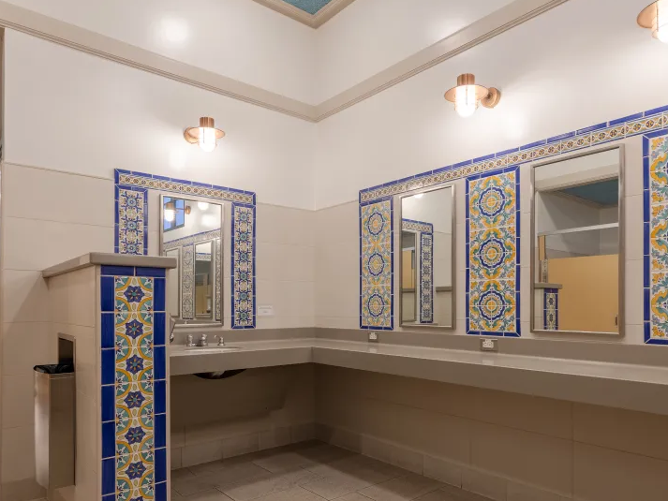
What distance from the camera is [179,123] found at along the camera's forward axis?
3759mm

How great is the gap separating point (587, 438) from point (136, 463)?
223cm

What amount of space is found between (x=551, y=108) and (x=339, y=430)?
2.80 metres

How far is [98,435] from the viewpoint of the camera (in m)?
2.15

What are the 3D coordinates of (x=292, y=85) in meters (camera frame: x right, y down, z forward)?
(-0.35, -1.38, 4.46)

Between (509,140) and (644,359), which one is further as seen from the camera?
(509,140)

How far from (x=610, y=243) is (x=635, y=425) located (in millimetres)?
890

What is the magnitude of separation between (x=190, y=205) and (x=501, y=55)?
2278 millimetres

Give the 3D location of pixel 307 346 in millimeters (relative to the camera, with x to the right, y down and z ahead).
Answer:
(-182, 679, 3504)

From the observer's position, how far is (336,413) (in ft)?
13.6

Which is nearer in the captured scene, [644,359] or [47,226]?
[644,359]

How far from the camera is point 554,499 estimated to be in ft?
8.68

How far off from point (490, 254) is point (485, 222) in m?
0.20

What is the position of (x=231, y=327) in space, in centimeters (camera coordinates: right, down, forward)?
(-77, 59, 384)

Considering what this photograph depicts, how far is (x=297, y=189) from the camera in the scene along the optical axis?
440cm

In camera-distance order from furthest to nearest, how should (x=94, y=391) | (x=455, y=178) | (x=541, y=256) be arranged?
1. (x=455, y=178)
2. (x=541, y=256)
3. (x=94, y=391)

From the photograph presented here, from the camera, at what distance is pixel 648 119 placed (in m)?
2.43

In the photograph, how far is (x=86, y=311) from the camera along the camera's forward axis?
7.62 ft

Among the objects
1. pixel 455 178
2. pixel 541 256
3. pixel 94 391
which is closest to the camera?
pixel 94 391

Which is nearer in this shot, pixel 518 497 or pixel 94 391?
pixel 94 391

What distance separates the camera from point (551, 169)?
9.15 ft

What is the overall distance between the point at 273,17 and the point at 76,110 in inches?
73.7

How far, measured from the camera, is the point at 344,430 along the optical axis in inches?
158
